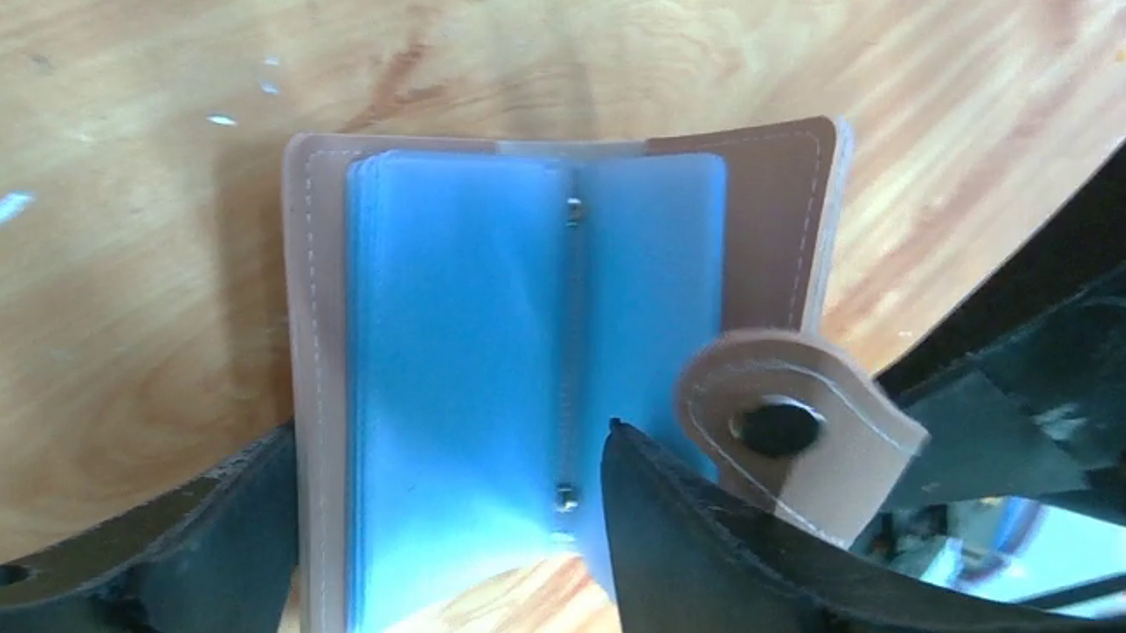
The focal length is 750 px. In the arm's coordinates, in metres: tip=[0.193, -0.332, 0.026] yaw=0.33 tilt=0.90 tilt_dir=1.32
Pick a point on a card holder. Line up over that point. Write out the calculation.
Card holder: at (429, 221)
Spot straight below the gripper: (448, 438)
Gap right in the image ≈ -0.007 m
Gap up in the image ≈ 0.042 m
Image right, in the arm's axes = (cos(yaw), sin(yaw)) = (cos(0.33), sin(0.33)) = (0.946, 0.324)
Image up, in the arm's axes = (-sin(yaw), cos(yaw)) = (-0.324, 0.946)
Move = gap right × image right + gap up × image up = -0.007 × (0.946, 0.324) + 0.042 × (-0.324, 0.946) = (-0.020, 0.037) m
Target = tip + move = (0.193, -0.332) + (-0.020, 0.037) = (0.173, -0.295) m
Length of the move = √((-0.020)² + 0.037²) = 0.042 m
Lined up to begin with (within 0.02 m)? 0.042 ≥ 0.02, so no
